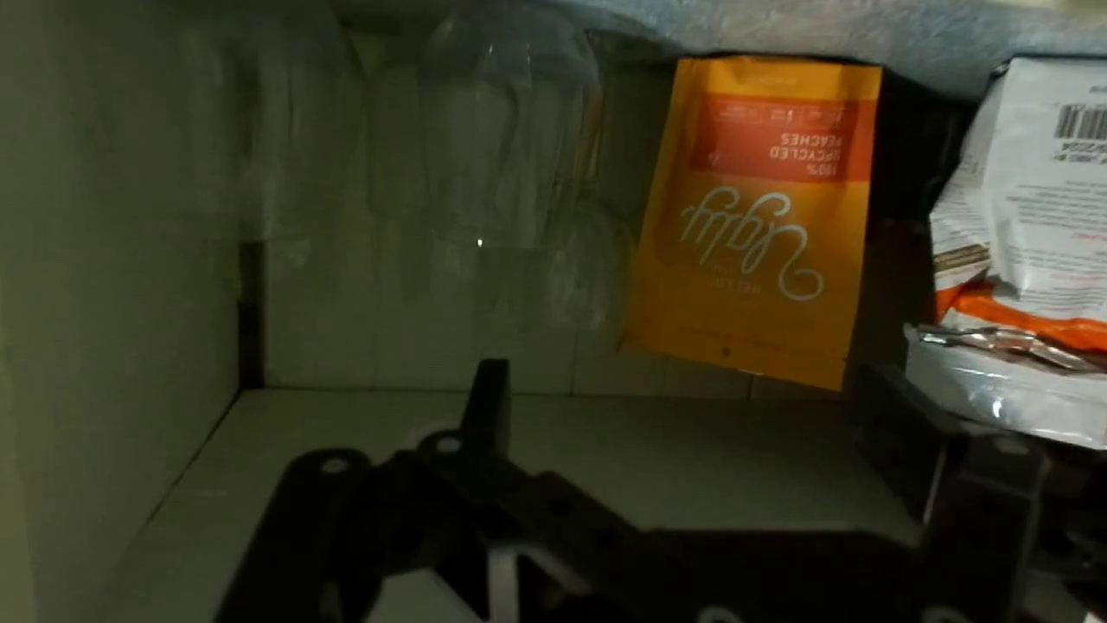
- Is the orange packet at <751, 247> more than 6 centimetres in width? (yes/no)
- Yes
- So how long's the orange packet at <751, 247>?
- 17.6 centimetres
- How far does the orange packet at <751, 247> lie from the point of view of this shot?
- 37.4 centimetres
